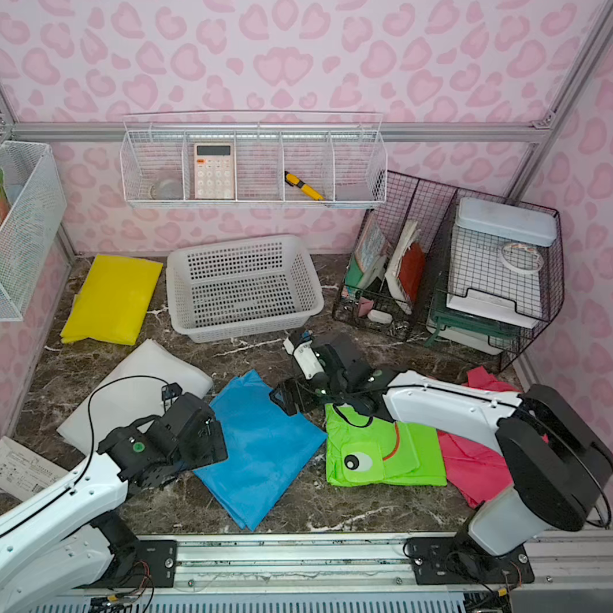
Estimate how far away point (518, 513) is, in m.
0.54
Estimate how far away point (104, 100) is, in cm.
93.8
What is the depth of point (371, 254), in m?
1.15
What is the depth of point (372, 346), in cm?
103.4
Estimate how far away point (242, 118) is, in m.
0.97
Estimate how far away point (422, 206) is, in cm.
110.2
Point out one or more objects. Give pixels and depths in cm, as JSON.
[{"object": "yellow folded raincoat", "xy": [112, 304], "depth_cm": 111.8}, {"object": "pink calculator", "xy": [214, 163], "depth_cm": 95.3}, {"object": "yellow utility knife", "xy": [291, 179], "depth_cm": 99.7}, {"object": "green zip pouch", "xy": [439, 318], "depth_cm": 95.9}, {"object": "red book", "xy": [405, 275], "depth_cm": 108.2}, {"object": "white eraser block", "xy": [375, 316], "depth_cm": 104.3}]
